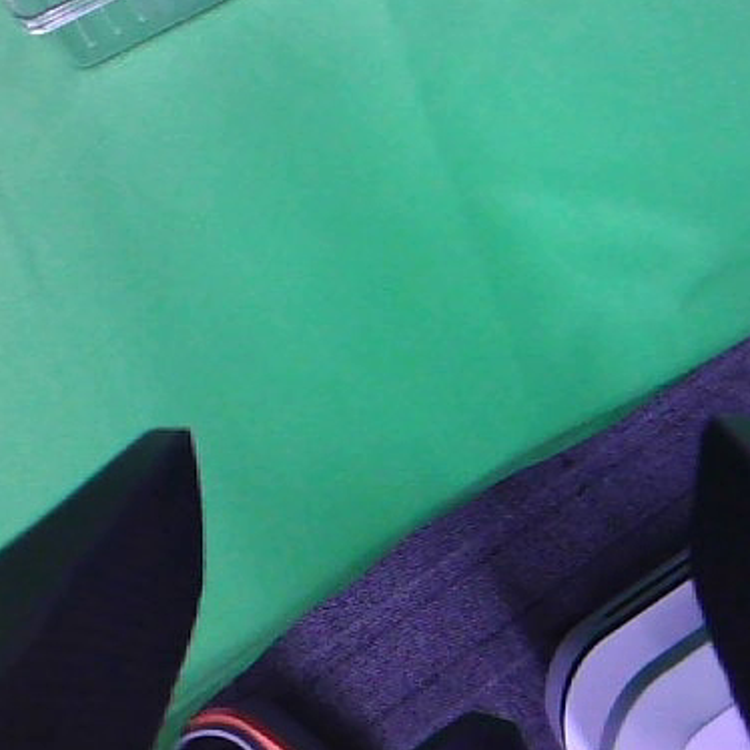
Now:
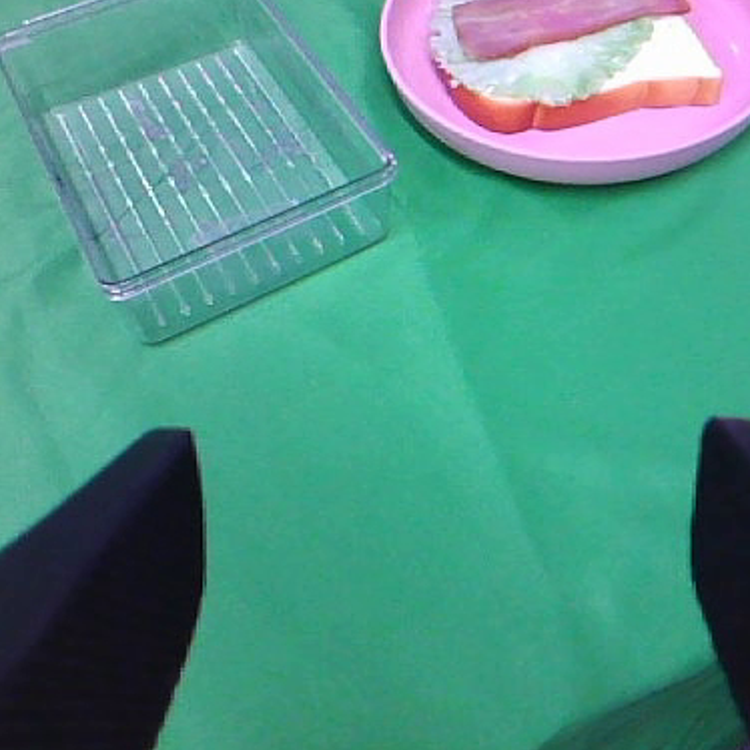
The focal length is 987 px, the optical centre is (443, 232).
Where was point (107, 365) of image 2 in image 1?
[37, 91]
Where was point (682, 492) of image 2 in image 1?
[642, 236]
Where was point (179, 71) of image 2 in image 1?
out of view
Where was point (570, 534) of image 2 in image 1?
[529, 278]
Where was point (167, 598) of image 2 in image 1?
on the gripper
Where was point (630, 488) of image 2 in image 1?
[591, 232]
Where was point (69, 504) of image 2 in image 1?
on the gripper
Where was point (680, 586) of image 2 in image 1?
[632, 328]
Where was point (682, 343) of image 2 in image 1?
[657, 75]
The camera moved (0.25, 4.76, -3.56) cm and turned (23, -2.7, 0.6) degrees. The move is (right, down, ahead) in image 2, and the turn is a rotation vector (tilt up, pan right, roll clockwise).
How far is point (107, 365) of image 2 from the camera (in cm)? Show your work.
Match in image 1: (37, 91)
Lens distortion: small
Without the rotation = (37, 91) rotated by (-23, 2.7, -0.6) degrees = (82, 497)
Disparity in y = 497 − 365 = 132 px
Pixels from centre = 497 − 232 = 265 px
Depth = (focal length × move down − pixels from centre × move ahead) ÷ disparity = (987 × 4.76 − 265 × (-3.56)) ÷ 132 = (4698.12 − (-943.4)) ÷ 132 = 5641.52 ÷ 132 = 42.7 cm
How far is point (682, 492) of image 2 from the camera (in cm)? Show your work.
Match in image 1: (642, 236)
Lens distortion: small
Without the rotation = (642, 236) rotated by (-23, 2.7, -0.6) degrees = (714, 656)
Disparity in y = 656 − 492 = 164 px
Pixels from centre = 656 − 232 = 424 px
Depth = (focal length × move down − pixels from centre × move ahead) ÷ disparity = (987 × 4.76 − 424 × (-3.56)) ÷ 164 = (4698.12 − (-1509.44)) ÷ 164 = 6207.56 ÷ 164 = 37.9 cm
